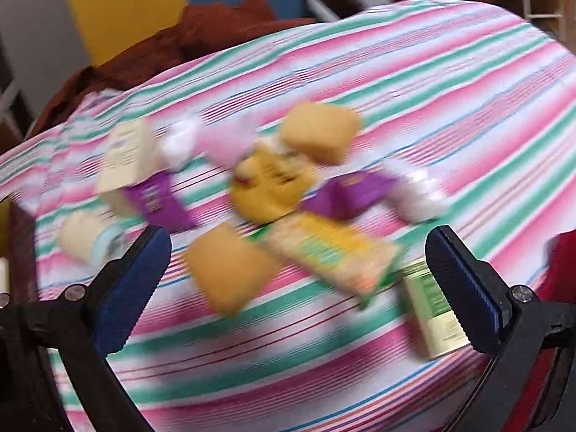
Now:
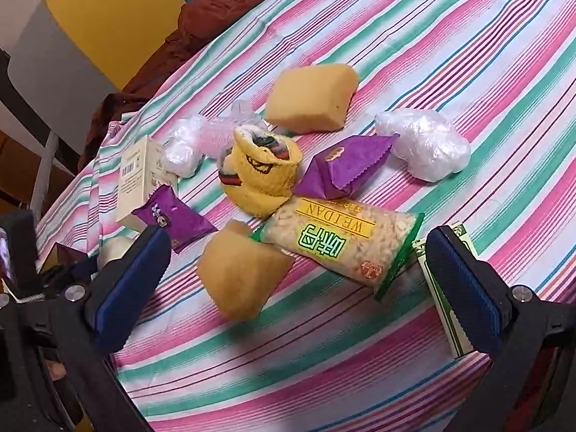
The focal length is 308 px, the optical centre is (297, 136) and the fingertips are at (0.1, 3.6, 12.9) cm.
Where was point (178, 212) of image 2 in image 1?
[171, 201]
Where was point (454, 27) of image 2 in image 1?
[450, 104]
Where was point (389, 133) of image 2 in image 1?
[390, 175]
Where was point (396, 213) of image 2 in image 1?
[385, 241]
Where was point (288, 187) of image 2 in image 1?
[297, 201]
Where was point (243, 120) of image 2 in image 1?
[245, 132]
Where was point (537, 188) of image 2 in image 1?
[496, 241]
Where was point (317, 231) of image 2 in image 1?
[317, 243]
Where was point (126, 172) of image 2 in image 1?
[113, 148]
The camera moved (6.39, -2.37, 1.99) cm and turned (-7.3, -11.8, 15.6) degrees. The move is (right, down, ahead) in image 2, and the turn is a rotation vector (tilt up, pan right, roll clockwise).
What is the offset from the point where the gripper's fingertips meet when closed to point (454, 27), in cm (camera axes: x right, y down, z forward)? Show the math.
In image 1: (450, 104)
Lens distortion: too large to triangulate
Depth by eye ≈ 25.1 cm
Right of the camera ≈ 14.9 cm
Down from the camera ≈ -10.4 cm
Offset = (right, down, depth) - fingertips = (14.9, -10.4, 25.1) - (0.1, 3.6, 12.9) = (14.8, -14.0, 12.2) cm
Would the fingertips close on that exact spot? no
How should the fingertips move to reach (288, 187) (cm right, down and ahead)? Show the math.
In image 1: (297, 201)
Lens distortion: small
Without the rotation = (297, 201) rotated by (7.3, 11.8, -15.6) degrees = (373, 151)
Shift in x = 373 - 288 = 85 px
Pixels from centre = 373 - 297 = 76 px
Depth = (focal length × move right - pixels from centre × move ahead) / shift = (308 × 6.39 - 76 × 1.99) / 85 = (1968.12 - 151.24) / 85 = 1816.88 / 85 = 21.4 cm
Right of the camera = (x - centre x) × depth / focal length = (288 - 297) × 21.4 / 308 = -0.6 cm
Down from the camera = (y - centre y) × depth / focal length = (187 - 136) × 21.4 / 308 = 3.5 cm
Offset = (right, down, depth) - fingertips = (-0.6, 3.5, 21.4) - (0.1, 3.6, 12.9) = (-0.7, -0.1, 8.5) cm
Would the fingertips close on that exact spot? no
